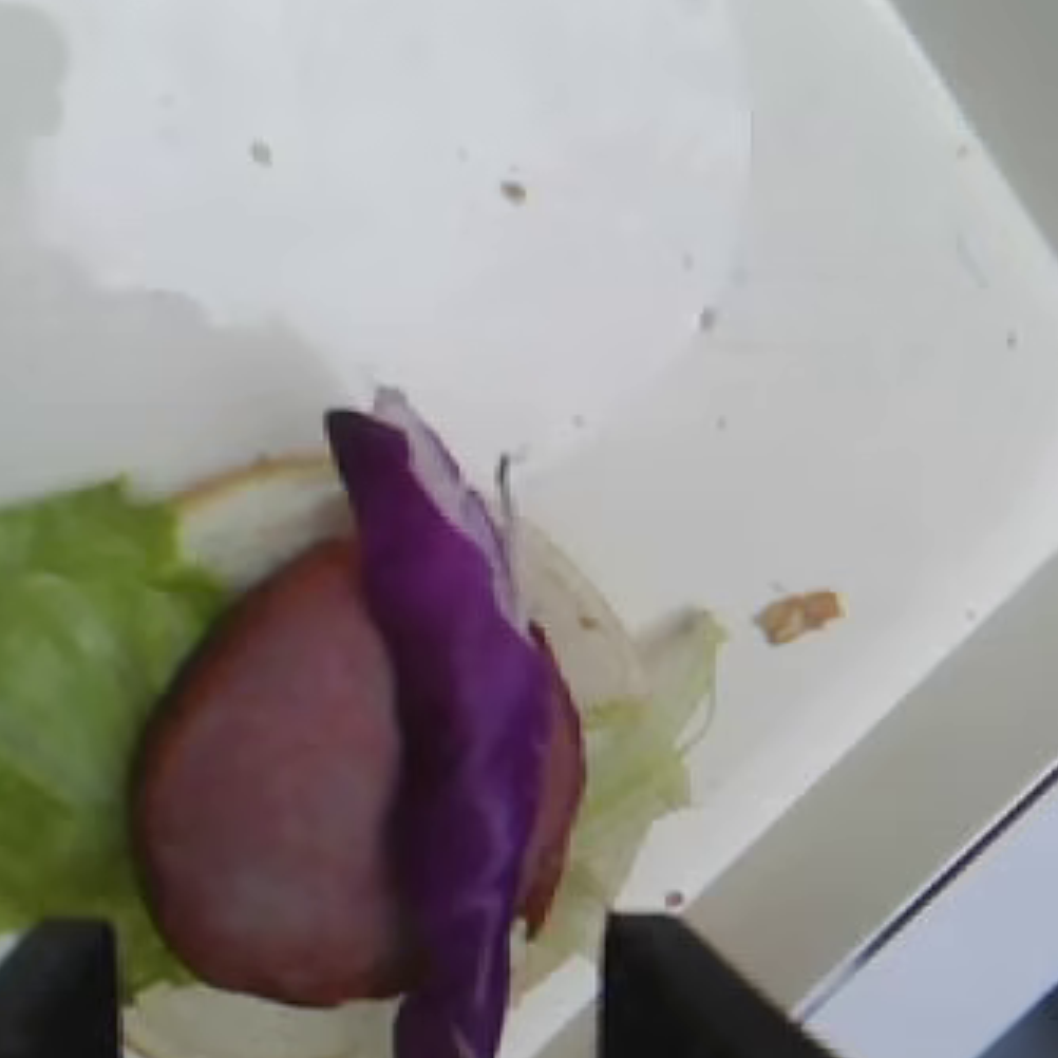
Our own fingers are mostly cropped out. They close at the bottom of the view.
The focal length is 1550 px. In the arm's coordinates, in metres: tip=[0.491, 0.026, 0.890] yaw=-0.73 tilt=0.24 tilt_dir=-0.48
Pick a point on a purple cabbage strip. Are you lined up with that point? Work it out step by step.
Purple cabbage strip: pixel (435, 562)
Going straight down, the gripper lands at: (222, 731)
Error right in the picture ≈ 0.025 m
Error up in the picture ≈ 0.020 m
Picture right, in the arm's axes = (cos(yaw), sin(yaw)) = (cos(-0.73), sin(-0.73)) = (0.745, -0.667)
Picture up, in the arm's axes = (-sin(yaw), cos(yaw)) = (0.667, 0.745)
Move = error right × picture right + error up × picture up = 0.025 × (0.745, -0.667) + 0.020 × (0.667, 0.745) = (0.032, -0.002) m
New position = tip + move = (0.491, 0.026) + (0.032, -0.002) = (0.523, 0.024) m
Length of the move = √(0.032² + (-0.002)²) = 0.032 m
Lined up (within 0.02 m)? 0.032 ≥ 0.02, so no
